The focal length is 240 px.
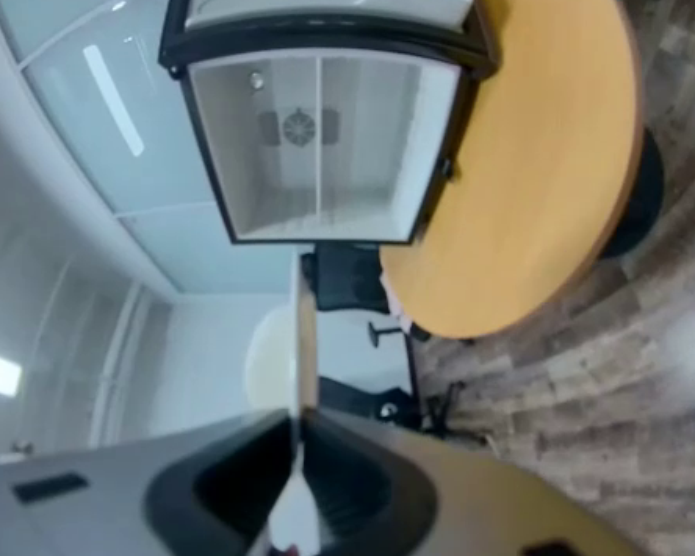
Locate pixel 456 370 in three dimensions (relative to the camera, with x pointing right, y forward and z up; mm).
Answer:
(733, 1470, -587)

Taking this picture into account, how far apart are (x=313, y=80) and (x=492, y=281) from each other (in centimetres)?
51.8

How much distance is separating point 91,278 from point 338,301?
2506 mm

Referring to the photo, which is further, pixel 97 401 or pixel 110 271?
pixel 110 271

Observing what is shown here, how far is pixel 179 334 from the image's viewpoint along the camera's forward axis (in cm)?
183.9

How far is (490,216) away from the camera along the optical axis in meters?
0.34

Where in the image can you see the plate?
[302, 346]

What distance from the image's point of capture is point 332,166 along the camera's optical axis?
60.1cm

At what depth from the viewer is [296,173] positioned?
2.004 ft

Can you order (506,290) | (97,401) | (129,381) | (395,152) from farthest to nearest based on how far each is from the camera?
(129,381)
(97,401)
(395,152)
(506,290)

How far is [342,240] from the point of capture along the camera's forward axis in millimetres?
553

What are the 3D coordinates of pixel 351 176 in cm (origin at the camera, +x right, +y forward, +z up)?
(1.7, 62.9, 27.7)

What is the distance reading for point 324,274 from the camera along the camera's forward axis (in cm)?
150.9

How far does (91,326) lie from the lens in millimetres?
1479

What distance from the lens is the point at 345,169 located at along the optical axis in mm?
612

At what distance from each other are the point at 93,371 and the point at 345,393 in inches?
97.30

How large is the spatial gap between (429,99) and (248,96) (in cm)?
38.1

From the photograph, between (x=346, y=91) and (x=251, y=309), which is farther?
(x=251, y=309)
